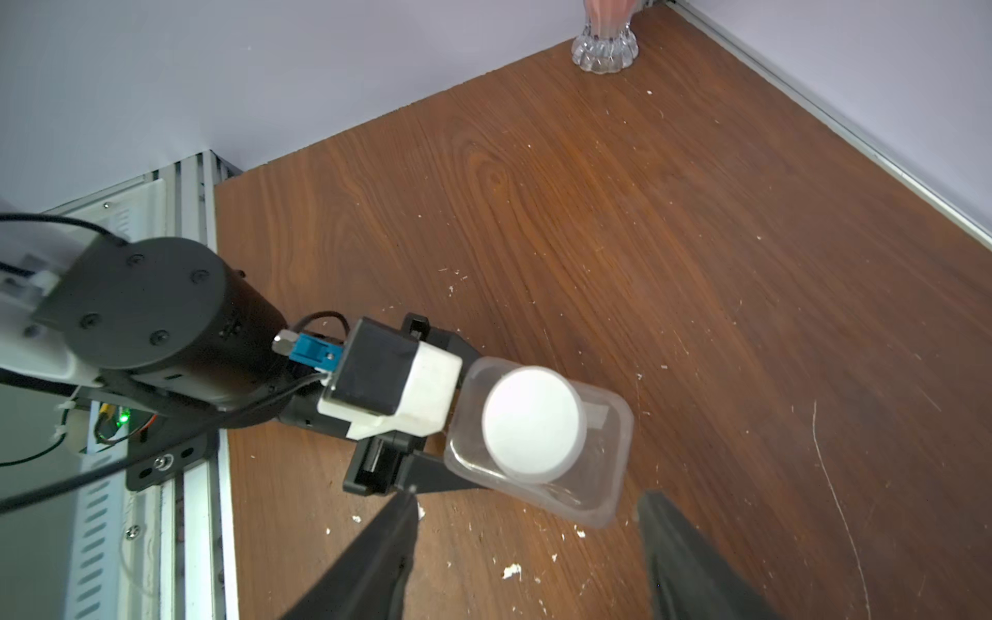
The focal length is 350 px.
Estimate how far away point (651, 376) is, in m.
0.30
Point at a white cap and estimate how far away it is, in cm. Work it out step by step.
Position in the image: (532, 412)
Edges: (487, 448), (580, 401)
Apparent size = √((580 − 487)² + (448 − 401)²) = 104 px
Actual size ≈ 3.9 cm
Distance from the camera = focal length × actual size ÷ apparent size = 350 × 3.9 ÷ 104 = 13.1 cm
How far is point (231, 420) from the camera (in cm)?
20.0
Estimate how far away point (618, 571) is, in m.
0.25
